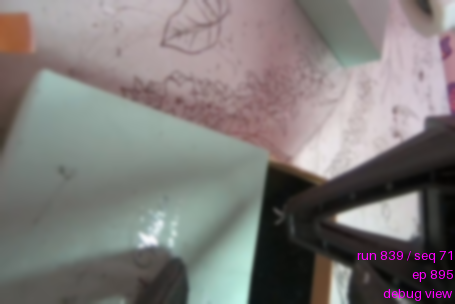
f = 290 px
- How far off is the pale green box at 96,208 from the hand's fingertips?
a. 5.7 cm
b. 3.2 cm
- a. 5.7 cm
